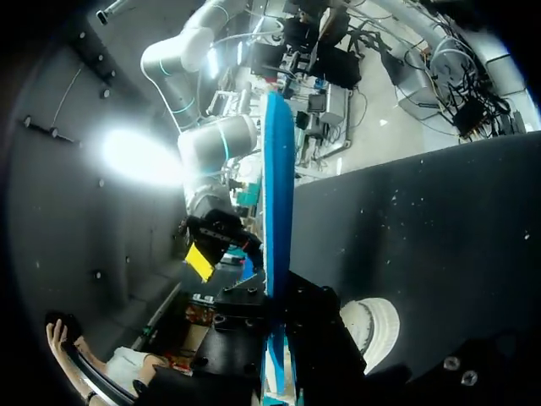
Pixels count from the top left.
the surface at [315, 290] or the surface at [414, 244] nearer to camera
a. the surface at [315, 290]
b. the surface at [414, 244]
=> a. the surface at [315, 290]
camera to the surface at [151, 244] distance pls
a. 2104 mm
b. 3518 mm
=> b. 3518 mm
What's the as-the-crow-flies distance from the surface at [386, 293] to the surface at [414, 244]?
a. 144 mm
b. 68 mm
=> b. 68 mm
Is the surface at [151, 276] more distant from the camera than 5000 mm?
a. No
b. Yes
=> a. No
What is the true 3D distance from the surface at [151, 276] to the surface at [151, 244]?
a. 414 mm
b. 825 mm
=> b. 825 mm
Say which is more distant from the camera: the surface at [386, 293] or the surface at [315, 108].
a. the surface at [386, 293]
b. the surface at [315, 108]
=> b. the surface at [315, 108]
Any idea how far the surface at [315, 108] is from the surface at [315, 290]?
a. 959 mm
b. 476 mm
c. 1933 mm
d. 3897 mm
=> c. 1933 mm
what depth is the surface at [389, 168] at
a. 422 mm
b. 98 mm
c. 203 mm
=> c. 203 mm
